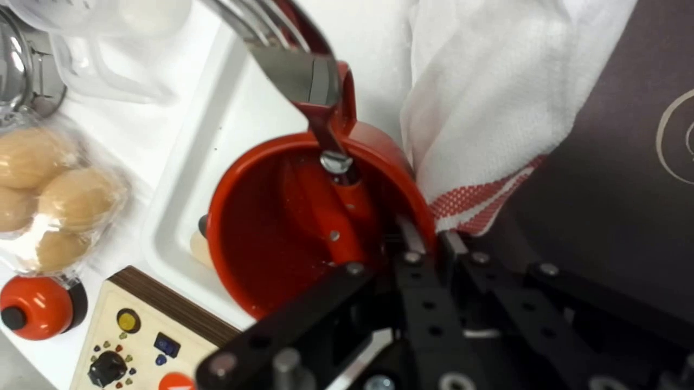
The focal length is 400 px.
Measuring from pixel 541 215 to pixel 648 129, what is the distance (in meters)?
0.08

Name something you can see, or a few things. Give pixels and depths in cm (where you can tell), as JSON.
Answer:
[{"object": "knife", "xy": [341, 243], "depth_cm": 17.5}, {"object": "white towel", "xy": [488, 109]}, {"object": "fork", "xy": [299, 72], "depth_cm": 11.5}, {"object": "red cup", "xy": [266, 233]}]

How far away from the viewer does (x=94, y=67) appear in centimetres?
30.5

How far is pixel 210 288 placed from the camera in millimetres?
297

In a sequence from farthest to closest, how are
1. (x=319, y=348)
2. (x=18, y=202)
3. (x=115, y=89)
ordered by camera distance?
1. (x=115, y=89)
2. (x=18, y=202)
3. (x=319, y=348)

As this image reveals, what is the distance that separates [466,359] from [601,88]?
226 millimetres

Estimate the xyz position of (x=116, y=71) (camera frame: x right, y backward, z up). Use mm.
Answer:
(-174, -303, 94)

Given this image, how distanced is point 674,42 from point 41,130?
0.41 meters

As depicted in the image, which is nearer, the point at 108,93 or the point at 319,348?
the point at 319,348

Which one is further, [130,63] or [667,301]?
[130,63]

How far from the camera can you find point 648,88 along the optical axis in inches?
9.11

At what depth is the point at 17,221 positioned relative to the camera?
0.27m

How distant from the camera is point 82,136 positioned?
12.29 inches

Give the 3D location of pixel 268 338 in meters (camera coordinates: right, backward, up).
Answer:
(-0.018, -0.091, -0.033)

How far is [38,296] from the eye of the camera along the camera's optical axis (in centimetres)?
32.7

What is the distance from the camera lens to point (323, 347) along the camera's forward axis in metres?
0.10

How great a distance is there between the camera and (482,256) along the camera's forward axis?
0.13m
